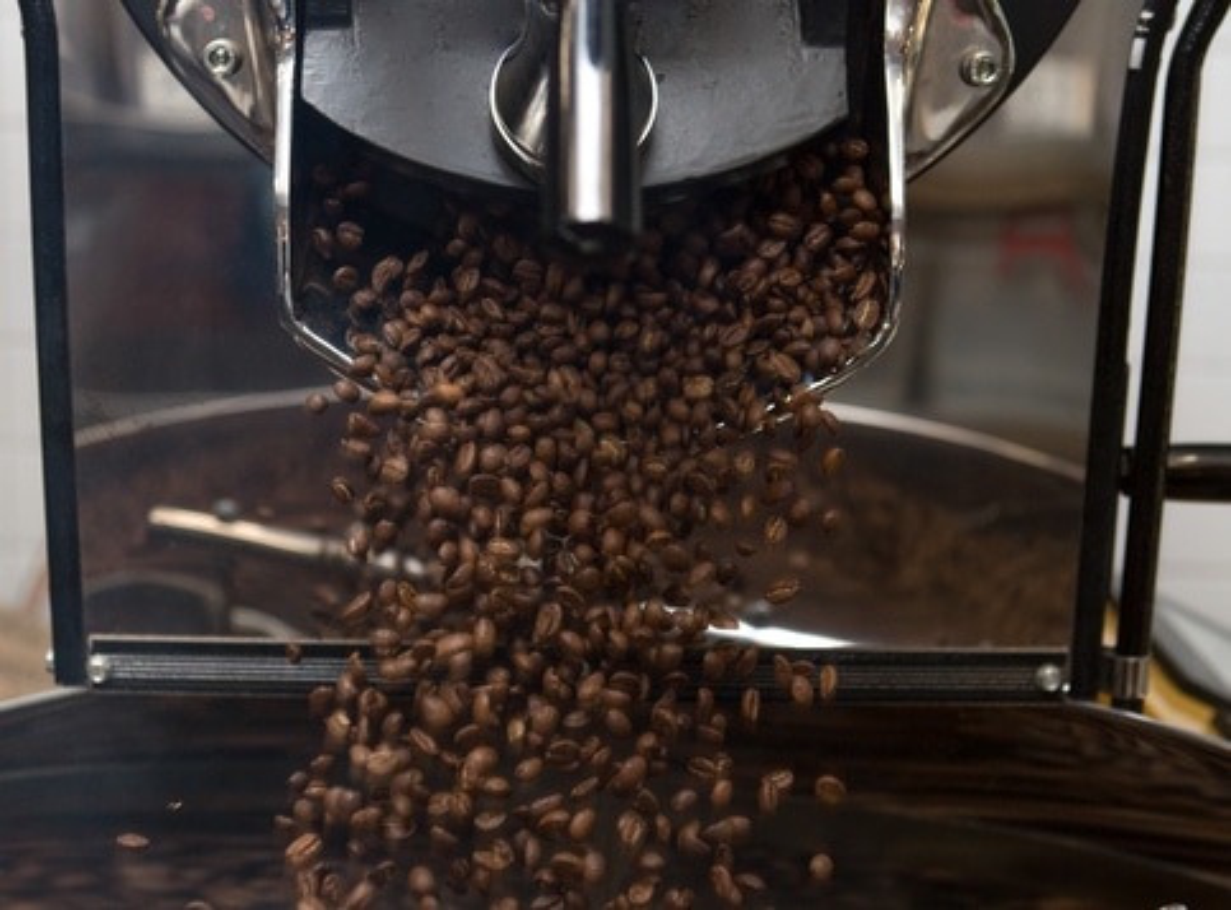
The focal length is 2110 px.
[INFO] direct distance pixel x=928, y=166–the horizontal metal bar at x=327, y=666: 25.7 cm.
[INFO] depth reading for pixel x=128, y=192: 68.2 cm.
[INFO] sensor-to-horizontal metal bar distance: 70.3 cm.
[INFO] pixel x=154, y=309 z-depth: 68.9 cm.
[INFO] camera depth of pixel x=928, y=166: 67.7 cm.
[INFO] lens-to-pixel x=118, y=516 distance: 69.8 cm.
